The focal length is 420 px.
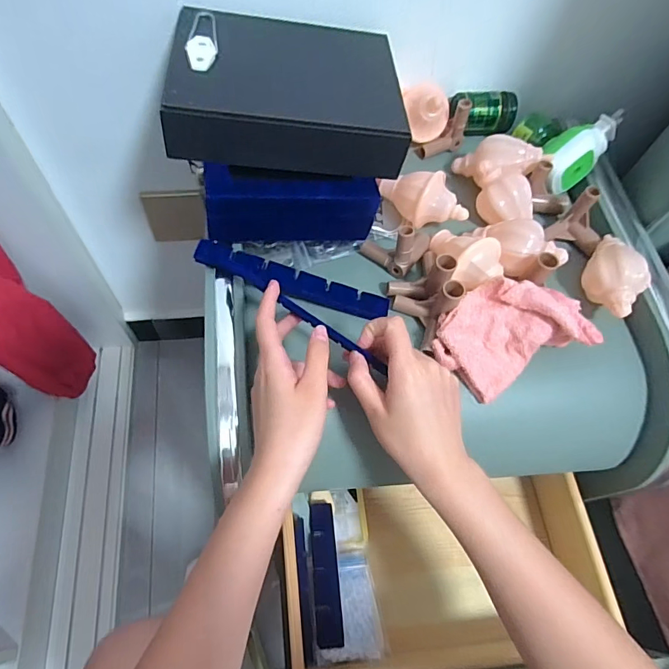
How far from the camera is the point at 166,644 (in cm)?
22.6

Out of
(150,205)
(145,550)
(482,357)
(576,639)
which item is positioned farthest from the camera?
(145,550)

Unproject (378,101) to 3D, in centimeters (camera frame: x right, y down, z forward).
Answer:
(3.5, -19.9, 40.1)

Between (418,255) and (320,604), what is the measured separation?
1.194 ft

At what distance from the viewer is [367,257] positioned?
44.0cm

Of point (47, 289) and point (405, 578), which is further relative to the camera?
point (47, 289)

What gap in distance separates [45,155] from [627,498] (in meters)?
0.812

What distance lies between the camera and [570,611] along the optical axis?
0.272 m

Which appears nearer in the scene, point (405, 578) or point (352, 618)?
point (352, 618)

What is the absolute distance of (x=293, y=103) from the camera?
383 mm

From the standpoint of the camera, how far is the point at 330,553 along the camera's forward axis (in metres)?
0.422

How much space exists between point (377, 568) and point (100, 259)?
0.627 m

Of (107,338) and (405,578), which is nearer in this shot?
(405,578)

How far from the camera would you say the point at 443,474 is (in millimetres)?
300

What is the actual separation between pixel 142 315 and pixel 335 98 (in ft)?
1.936

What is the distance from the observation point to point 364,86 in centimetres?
41.1

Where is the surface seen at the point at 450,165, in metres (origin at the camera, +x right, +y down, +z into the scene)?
(0.127, -0.185, 0.517)

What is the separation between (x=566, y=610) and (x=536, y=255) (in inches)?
11.21

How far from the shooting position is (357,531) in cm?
47.3

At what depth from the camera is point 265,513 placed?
10.02 inches

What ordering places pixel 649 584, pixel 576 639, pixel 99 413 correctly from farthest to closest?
pixel 99 413 → pixel 649 584 → pixel 576 639

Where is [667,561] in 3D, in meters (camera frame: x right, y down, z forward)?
(0.348, 0.242, 0.455)

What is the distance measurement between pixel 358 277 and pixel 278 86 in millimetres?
178
